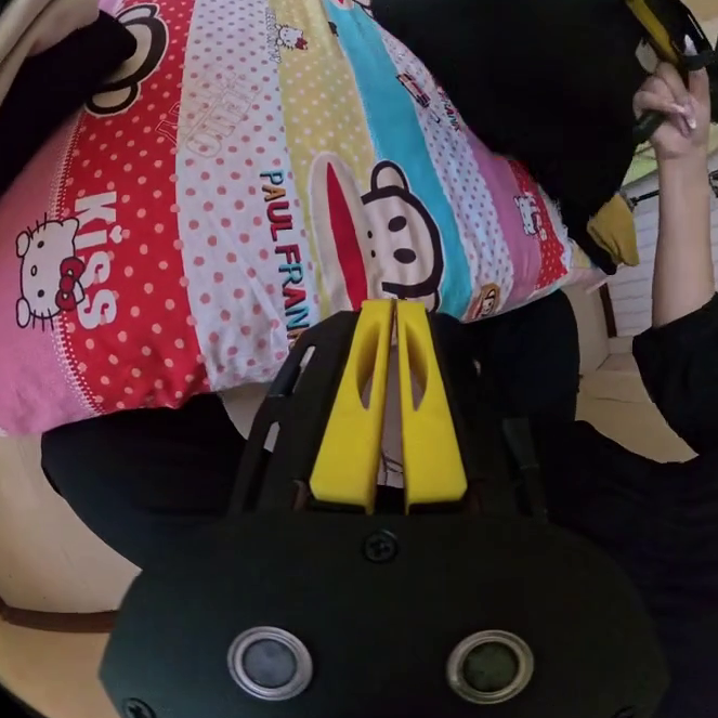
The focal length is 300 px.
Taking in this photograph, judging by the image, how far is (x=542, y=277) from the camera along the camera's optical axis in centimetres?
46.7

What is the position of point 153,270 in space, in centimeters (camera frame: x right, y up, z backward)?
(-15.7, 6.0, -19.7)

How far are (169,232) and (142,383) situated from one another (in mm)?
119

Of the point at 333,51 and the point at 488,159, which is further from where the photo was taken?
the point at 488,159

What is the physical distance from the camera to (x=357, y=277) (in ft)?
0.92

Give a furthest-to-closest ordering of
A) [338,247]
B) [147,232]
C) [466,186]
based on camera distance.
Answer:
[466,186]
[338,247]
[147,232]

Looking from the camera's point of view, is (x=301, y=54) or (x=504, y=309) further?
(x=504, y=309)

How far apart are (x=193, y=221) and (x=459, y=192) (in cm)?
33.6

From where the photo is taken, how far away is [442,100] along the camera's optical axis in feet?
1.21

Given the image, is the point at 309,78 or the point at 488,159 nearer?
the point at 309,78

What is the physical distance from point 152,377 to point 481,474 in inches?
9.53

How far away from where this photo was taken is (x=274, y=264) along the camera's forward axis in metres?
0.24

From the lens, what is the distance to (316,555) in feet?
0.17

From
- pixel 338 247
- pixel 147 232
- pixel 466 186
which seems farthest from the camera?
pixel 466 186

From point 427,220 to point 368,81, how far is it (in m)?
0.22

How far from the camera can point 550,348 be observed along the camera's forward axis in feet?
1.60

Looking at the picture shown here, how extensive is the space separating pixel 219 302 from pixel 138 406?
117 mm

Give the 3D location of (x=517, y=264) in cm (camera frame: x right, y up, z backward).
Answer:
(24.1, 13.9, -41.1)

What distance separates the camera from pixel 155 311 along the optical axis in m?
0.20

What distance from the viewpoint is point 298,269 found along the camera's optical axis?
0.25 meters

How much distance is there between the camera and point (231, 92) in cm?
21.7

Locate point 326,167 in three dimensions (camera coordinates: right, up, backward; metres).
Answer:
(-0.037, 0.187, -0.264)

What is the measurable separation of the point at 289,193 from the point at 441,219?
0.19 meters
